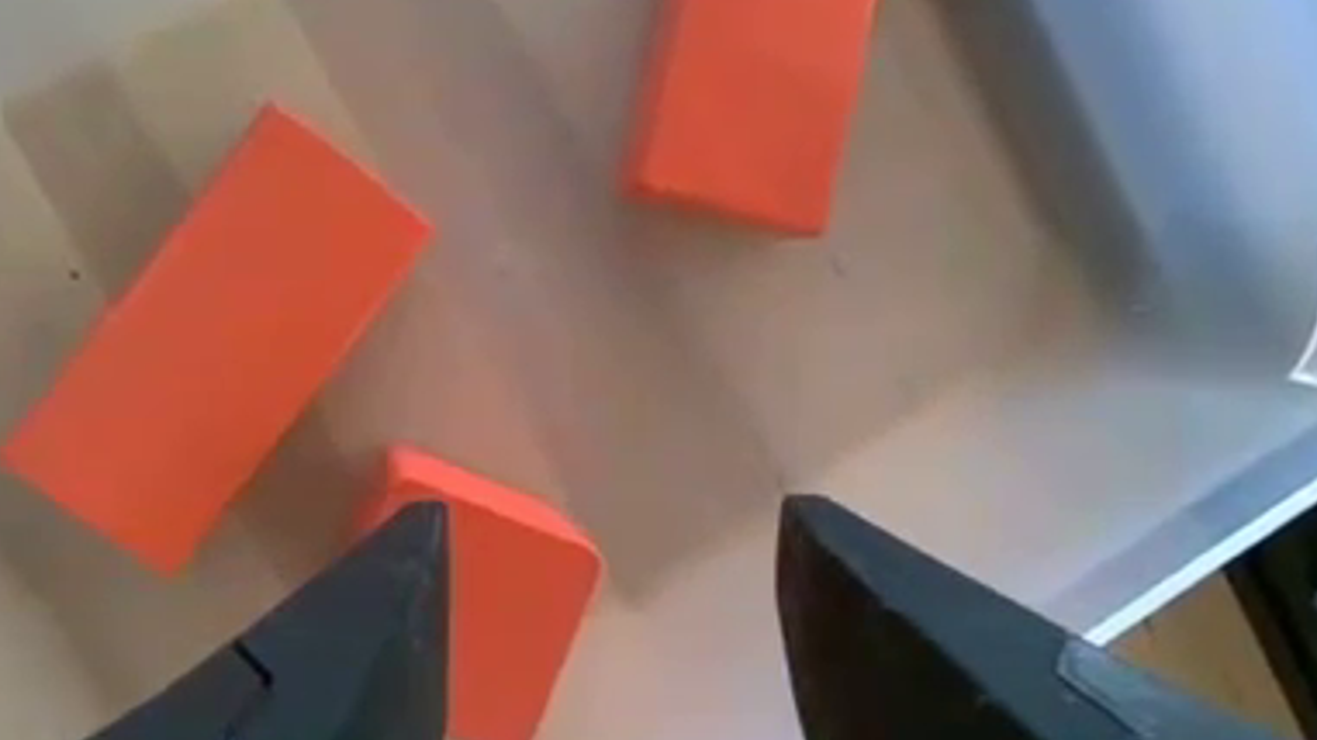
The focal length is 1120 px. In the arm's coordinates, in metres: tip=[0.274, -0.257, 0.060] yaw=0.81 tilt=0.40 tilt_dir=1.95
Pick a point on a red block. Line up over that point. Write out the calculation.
Red block: pixel (523, 558)
Going straight down, the gripper lands at: (511, 470)
Gap right in the image ≈ -0.001 m
Gap up in the image ≈ -0.011 m
Image right, in the arm's axes = (cos(yaw), sin(yaw)) = (cos(0.81), sin(0.81)) = (0.689, 0.724)
Image up, in the arm's axes = (-sin(yaw), cos(yaw)) = (-0.724, 0.689)
Move = gap right · image right + gap up · image up = -0.001 · (0.689, 0.724) + (-0.011) · (-0.724, 0.689) = (0.007, -0.008) m
Target = tip + move = (0.274, -0.257) + (0.007, -0.008) = (0.281, -0.265) m
Length of the move = √(0.007² + (-0.008)²) = 0.011 m
Lined up to begin with (within 0.02 m)? 0.011 < 0.02, so yes
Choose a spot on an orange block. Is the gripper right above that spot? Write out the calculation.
Orange block: pixel (209, 354)
Going straight down, the gripper lands at: (511, 470)
Gap right in the image ≈ -0.044 m
Gap up in the image ≈ 0.017 m
Image right, in the arm's axes = (cos(yaw), sin(yaw)) = (cos(0.81), sin(0.81)) = (0.689, 0.724)
Image up, in the arm's axes = (-sin(yaw), cos(yaw)) = (-0.724, 0.689)
Move = gap right · image right + gap up · image up = -0.044 · (0.689, 0.724) + 0.017 · (-0.724, 0.689) = (-0.043, -0.020) m
Target = tip + move = (0.274, -0.257) + (-0.043, -0.020) = (0.231, -0.277) m
Length of the move = √((-0.043)² + (-0.020)²) = 0.047 m
Lined up (within 0.02 m)? 0.047 ≥ 0.02, so no
